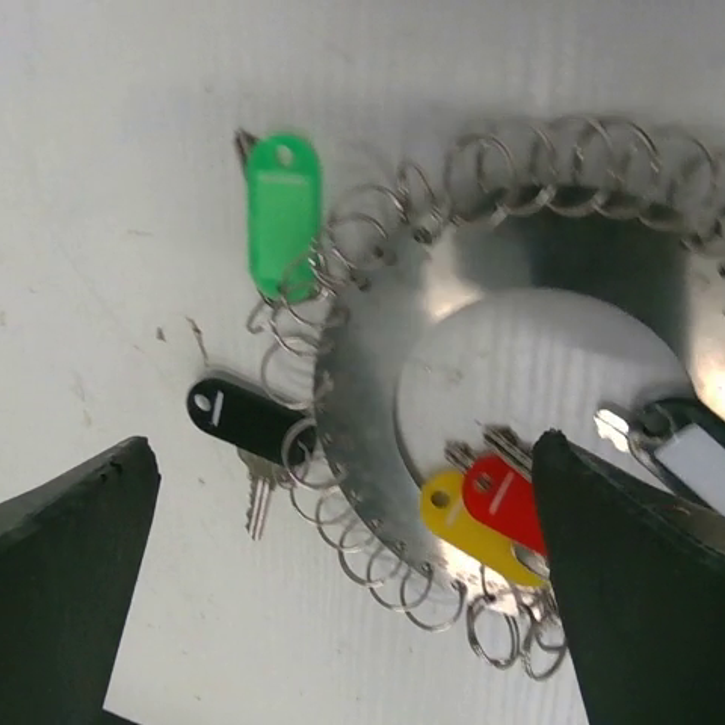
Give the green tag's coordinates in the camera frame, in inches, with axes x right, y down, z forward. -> -0.7, -2.2, 7.0
